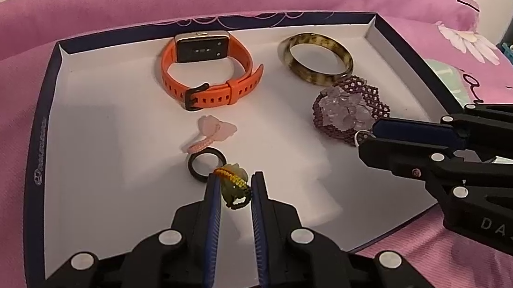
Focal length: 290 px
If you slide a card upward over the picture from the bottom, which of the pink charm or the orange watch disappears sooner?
the pink charm
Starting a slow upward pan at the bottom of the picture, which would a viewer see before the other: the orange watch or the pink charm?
the pink charm
